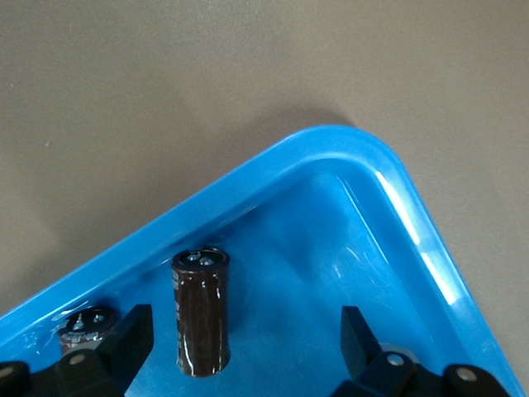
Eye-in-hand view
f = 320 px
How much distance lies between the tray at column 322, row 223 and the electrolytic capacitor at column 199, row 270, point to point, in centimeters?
6.8 centimeters
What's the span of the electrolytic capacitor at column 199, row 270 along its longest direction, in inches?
2.5 inches
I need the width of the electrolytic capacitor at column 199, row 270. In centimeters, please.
2.5 centimeters
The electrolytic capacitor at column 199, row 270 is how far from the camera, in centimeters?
15.1 centimeters
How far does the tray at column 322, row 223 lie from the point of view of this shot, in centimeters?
17.1 centimeters
